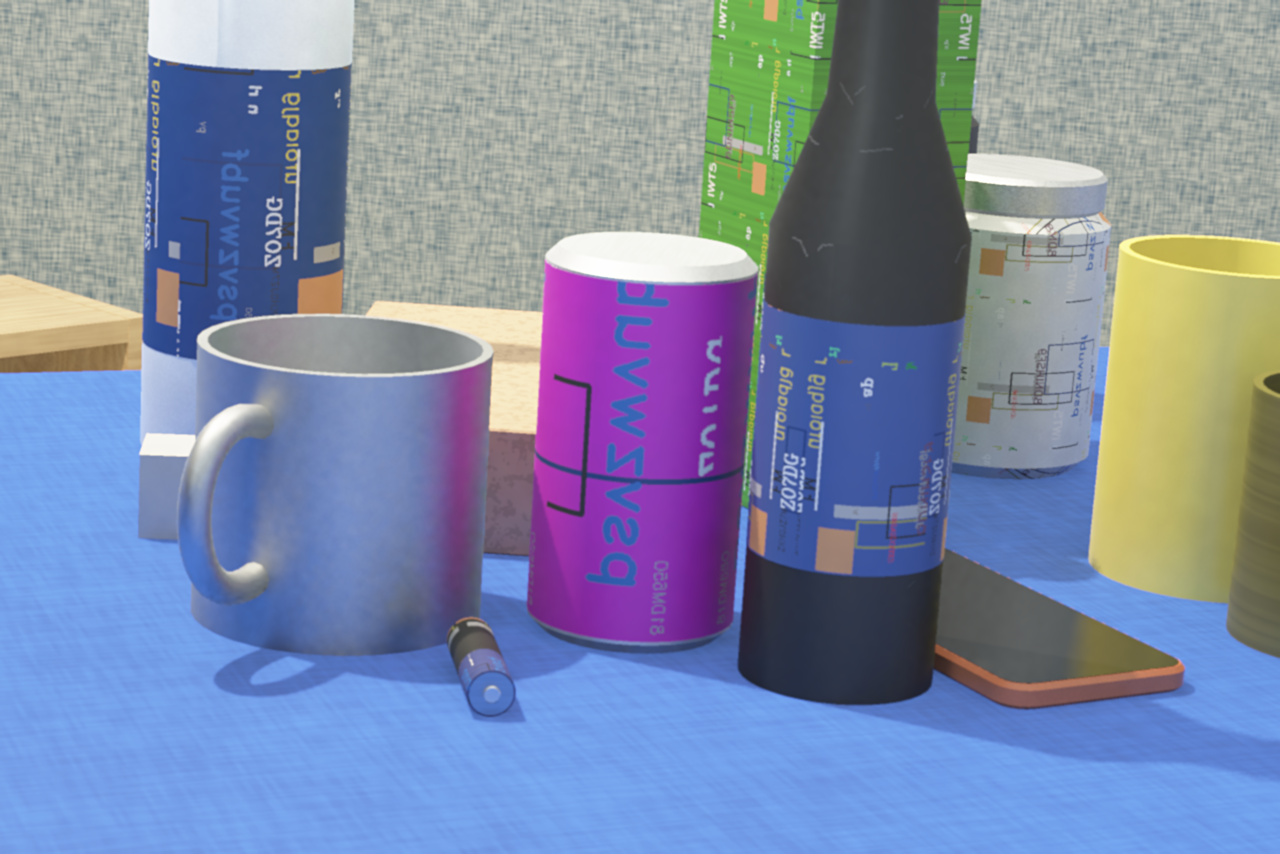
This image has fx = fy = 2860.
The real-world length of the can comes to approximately 5 inches.
